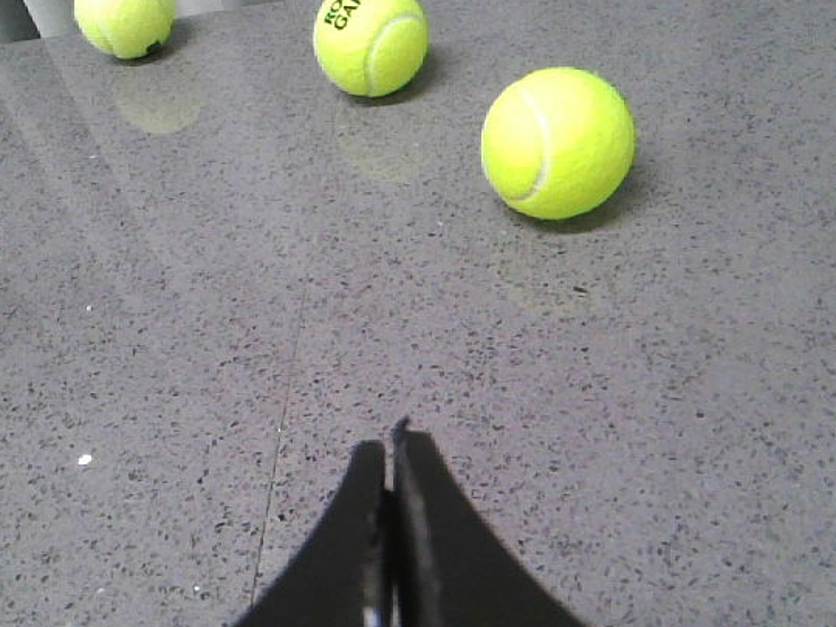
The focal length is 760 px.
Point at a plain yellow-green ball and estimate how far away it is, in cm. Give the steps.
Pixel: (559, 132)
Opposite edges: (482, 143), (635, 143)
Span in pixels = 635 - 482 = 153 px
Actual span ~ 6.6 cm
Distance = focal length * actual span / span in pixels = 760 * 6.6 / 153 = 32.8 cm
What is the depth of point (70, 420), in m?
0.320
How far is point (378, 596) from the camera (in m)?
0.076
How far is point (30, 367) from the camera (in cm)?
34.7
